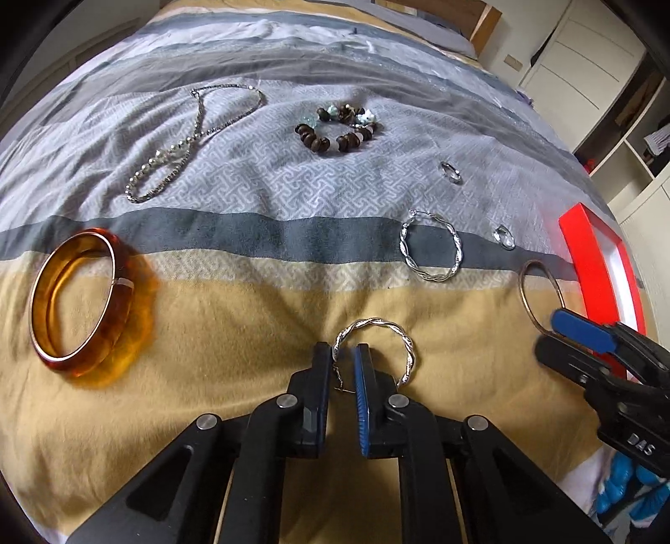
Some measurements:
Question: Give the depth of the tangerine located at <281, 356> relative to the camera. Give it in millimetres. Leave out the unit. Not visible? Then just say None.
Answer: None

Question: For the log: distance between the surface at <524, 157> and the surface at <390, 236>? Give it in millimetres. Leave out the unit.
Answer: 319

Question: Need the closer of the surface at <534, 176> and the bedspread located at <235, 317> to the camera. Not visible? Then just say None.
Answer: bedspread located at <235, 317>

Question: Please compute the straight-line distance between the surface at <240, 78> and the surface at <174, 246>. Give it in millimetres. Leave out the unit.
Answer: 208

